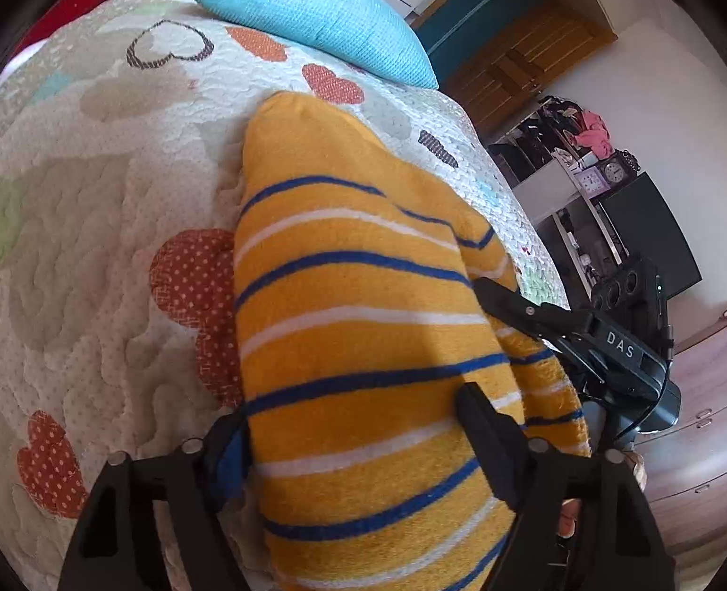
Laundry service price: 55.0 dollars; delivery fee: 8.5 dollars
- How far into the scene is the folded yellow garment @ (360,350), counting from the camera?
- Approx. 4 inches
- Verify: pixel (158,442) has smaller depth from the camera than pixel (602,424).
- Yes
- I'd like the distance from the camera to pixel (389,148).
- Approx. 11 inches
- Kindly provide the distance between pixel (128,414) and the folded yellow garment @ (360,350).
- Approx. 4 inches
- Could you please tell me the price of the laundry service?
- The laundry service price is 55.0 dollars.
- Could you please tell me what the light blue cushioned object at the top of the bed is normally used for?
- Resting one's head.
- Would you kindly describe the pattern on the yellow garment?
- It has alternating dark blue and white stripes.
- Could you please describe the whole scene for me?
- A yellow striped garment lies on a bed covered with a quilt, with a light blue pillow near the top of the photo. Black gripper fingers are visible at the bottom, and another black device marked "DAS" is at the garment's right side. Shelves with assorted belongings, a dark screen and wooden furniture appear in the background.
